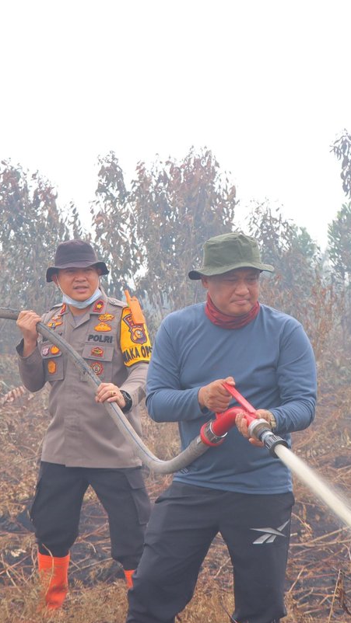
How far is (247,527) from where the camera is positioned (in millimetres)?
2680

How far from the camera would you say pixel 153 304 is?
10609 millimetres

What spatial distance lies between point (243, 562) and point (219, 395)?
0.72m

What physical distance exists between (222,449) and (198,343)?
0.48 metres

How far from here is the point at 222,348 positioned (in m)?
2.87

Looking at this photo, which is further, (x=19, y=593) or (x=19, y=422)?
(x=19, y=422)

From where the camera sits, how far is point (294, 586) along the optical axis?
14.4 ft

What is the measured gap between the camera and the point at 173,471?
2.86 m

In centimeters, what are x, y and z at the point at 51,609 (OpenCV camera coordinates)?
(-70, 170, 362)

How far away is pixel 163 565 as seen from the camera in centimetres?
268

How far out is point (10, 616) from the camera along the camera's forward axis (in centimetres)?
338

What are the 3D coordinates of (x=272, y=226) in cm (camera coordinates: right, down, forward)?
(177, -157, 1178)

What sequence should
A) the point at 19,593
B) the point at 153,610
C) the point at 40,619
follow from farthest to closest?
the point at 19,593, the point at 40,619, the point at 153,610

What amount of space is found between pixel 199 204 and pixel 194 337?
864 cm

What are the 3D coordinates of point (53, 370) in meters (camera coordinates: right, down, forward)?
(-0.74, 0.36, 3.86)

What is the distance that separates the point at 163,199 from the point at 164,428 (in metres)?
5.10

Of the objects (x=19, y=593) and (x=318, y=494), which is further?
(x=19, y=593)

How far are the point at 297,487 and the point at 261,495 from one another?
326 centimetres

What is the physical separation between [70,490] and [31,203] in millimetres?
8071

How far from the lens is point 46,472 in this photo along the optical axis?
147 inches

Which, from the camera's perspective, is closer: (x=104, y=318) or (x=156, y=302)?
(x=104, y=318)

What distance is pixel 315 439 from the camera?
711cm

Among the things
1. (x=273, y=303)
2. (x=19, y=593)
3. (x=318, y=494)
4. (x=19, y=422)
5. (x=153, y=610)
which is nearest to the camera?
(x=318, y=494)
